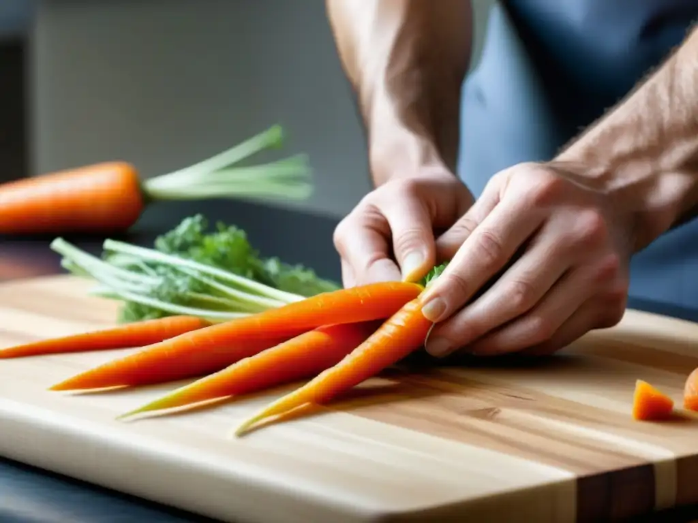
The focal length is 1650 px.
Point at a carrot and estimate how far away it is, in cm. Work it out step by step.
Position in the image: (243, 338)
Edges: (51, 387), (422, 287)
Span in the image = sqrt((422 - 51)^2 + (387 - 287)^2) = 384 px
Physical span: about 17.2 cm
Depth = focal length * physical span / span in the image = 1650 * 17.2 / 384 = 73.9 cm
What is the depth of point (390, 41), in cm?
105.6
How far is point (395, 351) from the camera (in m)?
0.728
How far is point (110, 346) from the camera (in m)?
0.767
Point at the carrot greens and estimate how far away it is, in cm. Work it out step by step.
Position in the image: (191, 274)
Edges: (61, 264), (338, 287)
Span in the image = sqrt((338 - 61)^2 + (287 - 264)^2) = 278 px
Physical span: about 14.4 cm
Depth = focal length * physical span / span in the image = 1650 * 14.4 / 278 = 85.5 cm
